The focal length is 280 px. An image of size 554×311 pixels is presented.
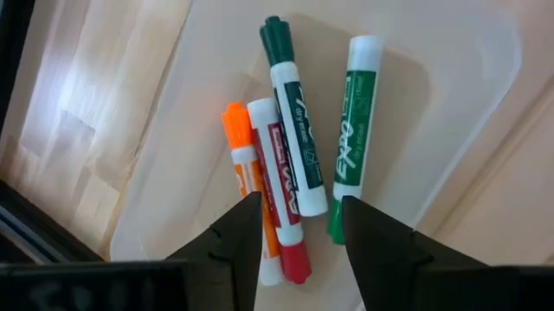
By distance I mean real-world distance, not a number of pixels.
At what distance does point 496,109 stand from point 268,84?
13.0 cm

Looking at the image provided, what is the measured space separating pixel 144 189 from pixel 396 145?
182 millimetres

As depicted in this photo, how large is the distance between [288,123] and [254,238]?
0.083 m

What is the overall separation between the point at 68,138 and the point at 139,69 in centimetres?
9.1

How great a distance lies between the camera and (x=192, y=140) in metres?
0.200

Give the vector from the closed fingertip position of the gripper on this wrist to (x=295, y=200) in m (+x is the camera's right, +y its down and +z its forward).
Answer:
(-0.001, 0.006, 0.054)

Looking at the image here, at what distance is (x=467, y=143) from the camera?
0.156m

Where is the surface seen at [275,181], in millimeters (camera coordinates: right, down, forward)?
(-2, 14, 162)

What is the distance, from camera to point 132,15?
204mm

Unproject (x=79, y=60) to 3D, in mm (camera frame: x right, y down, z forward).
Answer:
(-160, -78, 221)

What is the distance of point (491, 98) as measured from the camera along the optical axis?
0.496 ft

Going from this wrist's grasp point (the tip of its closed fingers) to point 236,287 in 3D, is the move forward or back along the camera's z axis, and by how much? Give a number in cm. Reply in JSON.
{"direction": "back", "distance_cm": 4.3}

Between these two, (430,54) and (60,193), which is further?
(60,193)

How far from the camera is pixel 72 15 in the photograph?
0.717 feet

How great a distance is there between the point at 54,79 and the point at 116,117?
7.0 cm

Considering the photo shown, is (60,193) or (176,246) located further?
(60,193)

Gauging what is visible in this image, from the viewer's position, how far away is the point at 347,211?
0.318 feet

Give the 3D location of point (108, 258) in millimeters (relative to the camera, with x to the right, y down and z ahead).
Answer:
(-143, 84, 232)

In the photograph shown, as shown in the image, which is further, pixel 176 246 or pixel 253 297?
pixel 176 246

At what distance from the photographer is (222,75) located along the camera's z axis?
0.621 feet

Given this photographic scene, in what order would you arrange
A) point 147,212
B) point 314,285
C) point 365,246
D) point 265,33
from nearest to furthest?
point 365,246
point 265,33
point 314,285
point 147,212

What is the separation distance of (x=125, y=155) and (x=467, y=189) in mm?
235

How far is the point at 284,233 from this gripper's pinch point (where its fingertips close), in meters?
0.060

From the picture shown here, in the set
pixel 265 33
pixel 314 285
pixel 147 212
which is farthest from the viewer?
pixel 147 212

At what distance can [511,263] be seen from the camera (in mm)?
156

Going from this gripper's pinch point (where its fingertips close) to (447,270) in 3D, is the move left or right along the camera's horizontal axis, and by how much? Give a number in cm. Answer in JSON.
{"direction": "right", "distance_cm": 2.0}

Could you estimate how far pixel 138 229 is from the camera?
220mm
